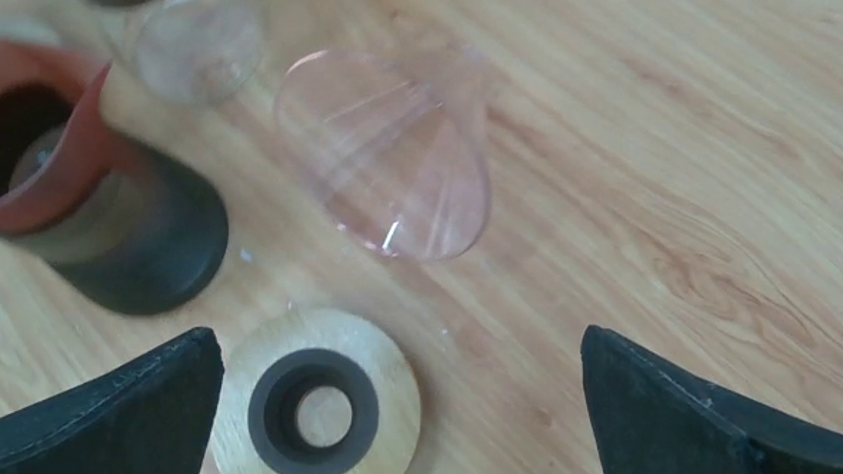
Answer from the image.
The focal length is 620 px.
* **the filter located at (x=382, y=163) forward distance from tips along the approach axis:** 0.183 metres
